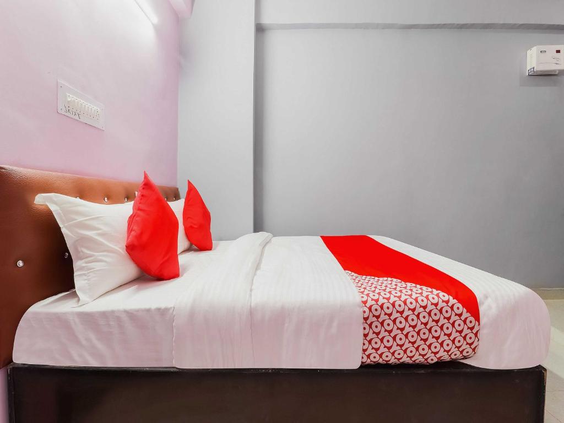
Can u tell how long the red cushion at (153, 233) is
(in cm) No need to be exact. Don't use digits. Forty-three centimetres
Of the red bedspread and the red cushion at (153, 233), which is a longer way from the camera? The red cushion
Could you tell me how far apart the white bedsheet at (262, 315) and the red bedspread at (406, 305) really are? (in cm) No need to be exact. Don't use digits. Forty-eight centimetres
